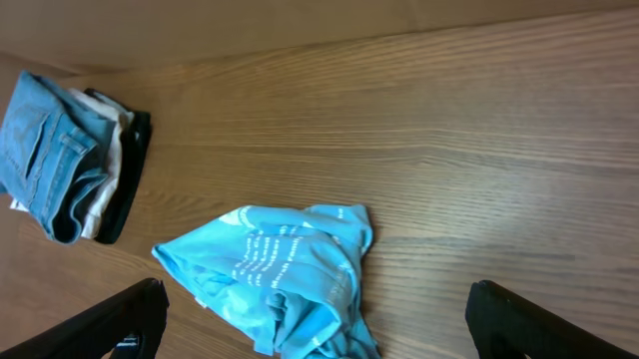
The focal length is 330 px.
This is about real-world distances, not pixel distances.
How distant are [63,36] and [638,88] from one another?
81.7cm

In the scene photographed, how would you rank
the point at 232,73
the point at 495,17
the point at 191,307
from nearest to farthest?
the point at 495,17, the point at 191,307, the point at 232,73

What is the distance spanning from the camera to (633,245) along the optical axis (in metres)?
0.290

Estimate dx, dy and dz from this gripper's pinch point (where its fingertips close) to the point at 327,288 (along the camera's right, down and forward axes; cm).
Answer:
(1.2, 8.3, 25.0)

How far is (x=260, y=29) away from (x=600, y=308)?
50.3 centimetres

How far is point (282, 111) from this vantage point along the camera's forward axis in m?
0.495

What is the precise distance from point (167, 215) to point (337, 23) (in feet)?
1.394

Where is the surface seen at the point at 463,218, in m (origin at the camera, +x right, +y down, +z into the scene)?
(0.162, 0.045, 0.356)

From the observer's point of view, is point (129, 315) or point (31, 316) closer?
point (129, 315)

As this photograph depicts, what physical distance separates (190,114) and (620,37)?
0.598 meters

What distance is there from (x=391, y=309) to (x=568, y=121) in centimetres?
27.5

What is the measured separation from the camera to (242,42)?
509mm

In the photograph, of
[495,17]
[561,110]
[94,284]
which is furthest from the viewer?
[94,284]

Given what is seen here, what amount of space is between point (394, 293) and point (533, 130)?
0.234 m

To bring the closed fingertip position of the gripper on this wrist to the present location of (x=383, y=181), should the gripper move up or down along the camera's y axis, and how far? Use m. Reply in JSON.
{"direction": "up", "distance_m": 0.030}

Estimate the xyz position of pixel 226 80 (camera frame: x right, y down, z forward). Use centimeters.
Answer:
(-15.7, -17.1, 56.3)

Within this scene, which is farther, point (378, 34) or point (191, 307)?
point (191, 307)

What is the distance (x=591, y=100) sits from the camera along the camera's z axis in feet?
1.056

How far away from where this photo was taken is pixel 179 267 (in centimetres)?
49.1

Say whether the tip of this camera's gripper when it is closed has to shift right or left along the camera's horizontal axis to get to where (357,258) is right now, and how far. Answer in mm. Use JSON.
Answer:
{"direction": "right", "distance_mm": 49}

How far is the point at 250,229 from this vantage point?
0.437 meters

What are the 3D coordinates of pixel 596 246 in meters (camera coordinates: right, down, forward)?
(0.263, 0.065, 0.301)

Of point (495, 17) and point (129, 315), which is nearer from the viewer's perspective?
point (129, 315)

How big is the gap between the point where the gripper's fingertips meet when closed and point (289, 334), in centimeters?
29.6

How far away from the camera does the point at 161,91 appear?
64.1cm

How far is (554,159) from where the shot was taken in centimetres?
32.7

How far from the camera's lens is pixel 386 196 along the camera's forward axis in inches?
15.73
